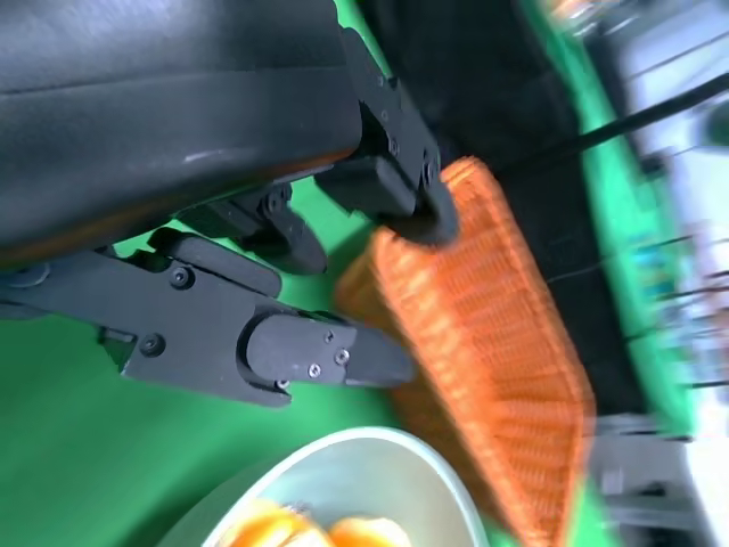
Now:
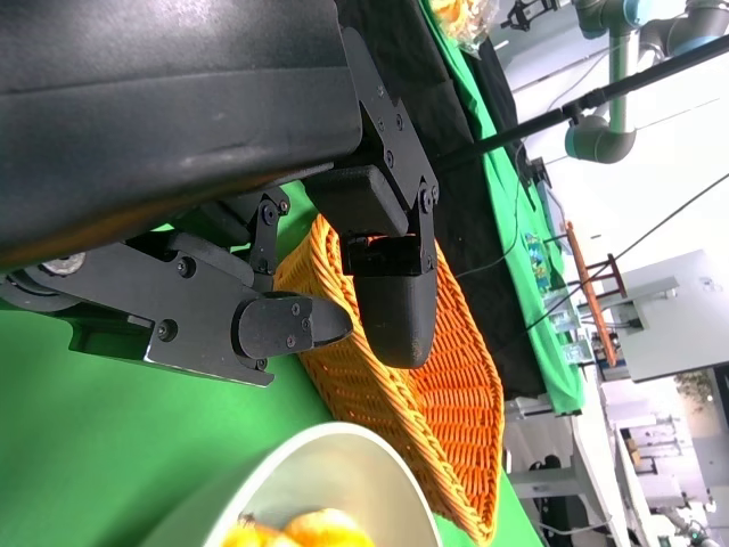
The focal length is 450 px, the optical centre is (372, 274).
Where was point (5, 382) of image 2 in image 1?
[95, 362]
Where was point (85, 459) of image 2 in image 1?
[157, 436]
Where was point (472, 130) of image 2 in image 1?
[574, 123]
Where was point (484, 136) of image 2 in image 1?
[586, 130]
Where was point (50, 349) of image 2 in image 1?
hidden
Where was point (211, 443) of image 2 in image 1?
[270, 433]
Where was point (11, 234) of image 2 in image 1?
on the gripper
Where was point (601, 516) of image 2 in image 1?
out of view
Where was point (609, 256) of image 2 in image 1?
out of view
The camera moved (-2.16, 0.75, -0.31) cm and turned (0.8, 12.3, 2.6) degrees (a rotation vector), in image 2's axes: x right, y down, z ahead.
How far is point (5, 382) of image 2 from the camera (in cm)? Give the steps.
Match in image 1: (95, 362)
Lens distortion: too large to triangulate
Depth ≈ 18.4 cm
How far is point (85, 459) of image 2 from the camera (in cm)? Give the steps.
Match in image 1: (157, 436)
Lens distortion: small
Corrected for the turn = (157, 436) rotated by (-0.8, -12.3, -2.6) degrees = (30, 480)
Parallax in x = 30 - 85 = -55 px
Pixels from centre = 30 - 372 = -342 px
Depth = (focal length × move right - pixels from centre × move ahead) / parallax = (450 × (-2.16) - (-342) × (-0.31)) / (-55) = (-972 - 106.02) / (-55) = -1078.02 / (-55) = 19.6 cm
